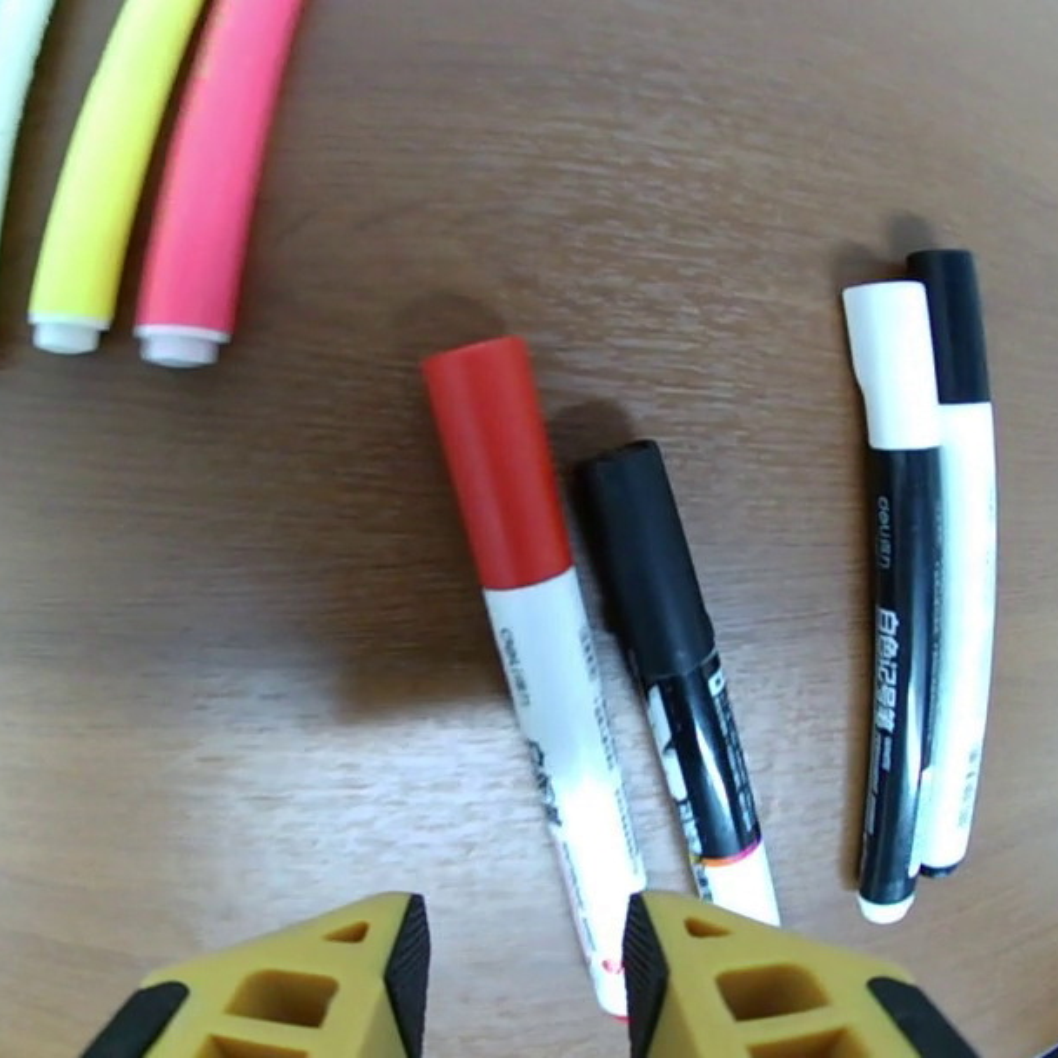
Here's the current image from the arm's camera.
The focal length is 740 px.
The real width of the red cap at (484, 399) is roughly 15 millimeters.
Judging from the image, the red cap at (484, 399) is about 37 millimeters long.
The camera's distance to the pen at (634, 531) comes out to 118 millimeters.
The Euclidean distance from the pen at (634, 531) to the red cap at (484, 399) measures 32 millimeters.
